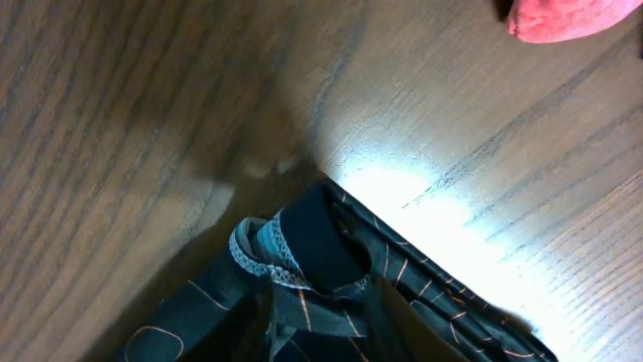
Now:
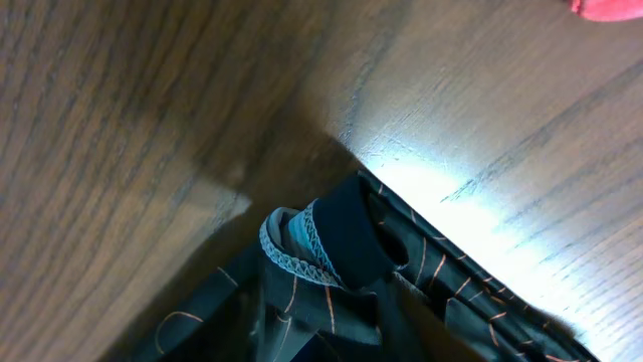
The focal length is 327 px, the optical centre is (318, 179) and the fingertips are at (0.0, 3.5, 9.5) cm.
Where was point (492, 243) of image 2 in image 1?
[455, 246]
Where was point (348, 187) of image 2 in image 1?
[312, 196]
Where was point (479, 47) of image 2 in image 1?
[431, 64]
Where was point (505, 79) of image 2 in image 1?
[456, 94]
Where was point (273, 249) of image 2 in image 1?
[247, 261]
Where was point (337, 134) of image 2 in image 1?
[301, 145]
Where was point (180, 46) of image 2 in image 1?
[144, 63]
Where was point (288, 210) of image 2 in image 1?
[256, 220]
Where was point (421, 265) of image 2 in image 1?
[384, 270]
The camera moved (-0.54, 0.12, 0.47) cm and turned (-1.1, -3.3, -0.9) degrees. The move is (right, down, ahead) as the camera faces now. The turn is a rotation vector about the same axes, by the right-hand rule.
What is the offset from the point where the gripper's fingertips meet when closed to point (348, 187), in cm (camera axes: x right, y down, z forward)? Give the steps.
In image 1: (312, 196)
Lens distortion: small
With the camera's turn undone = (312, 196) rotated by (1.1, 3.3, 0.9) degrees = (331, 190)
Disparity in x = 331 − 348 = -17 px
Pixels from centre = 331 − 318 = 13 px
Depth = (focal length × move right − pixels from centre × move ahead) ÷ disparity = (327 × (-0.54) − 13 × 0.47) ÷ (-17) = (-176.58 − 6.11) ÷ (-17) = -182.69 ÷ (-17) = 10.7 cm
Right of the camera = (x − centre x) × depth ÷ focal length = (348 − 318) × 10.7 ÷ 327 = 1.0 cm
Down from the camera = (y − centre y) × depth ÷ focal length = (187 − 179) × 10.7 ÷ 327 = 0.3 cm
From the fingertips = (right, down, depth) − fingertips = (1.0, 0.3, 10.7) − (0.0, 3.5, 9.5) = (1.0, -3.2, 1.2) cm
Would closing now pinch that exact spot? no
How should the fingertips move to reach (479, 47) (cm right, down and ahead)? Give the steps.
In image 1: (431, 64)
Lens distortion: small
With the camera's turn undone = (431, 64) rotated by (1.1, 3.3, 0.9) degrees = (455, 56)
Disparity in x = 455 − 479 = -24 px
Pixels from centre = 455 − 318 = 137 px
Depth = (focal length × move right − pixels from centre × move ahead) ÷ disparity = (327 × (-0.54) − 137 × 0.47) ÷ (-24) = (-176.58 − 64.39) ÷ (-24) = -240.97 ÷ (-24) = 10.0 cm
Right of the camera = (x − centre x) × depth ÷ focal length = (479 − 318) × 10.0 ÷ 327 = 4.9 cm
Down from the camera = (y − centre y) × depth ÷ focal length = (47 − 179) × 10.0 ÷ 327 = -4.0 cm
From the fingertips = (right, down, depth) − fingertips = (4.9, -4.0, 10.0) − (0.0, 3.5, 9.5) = (4.9, -7.5, 0.5) cm
Would closing now pinch that exact spot? no
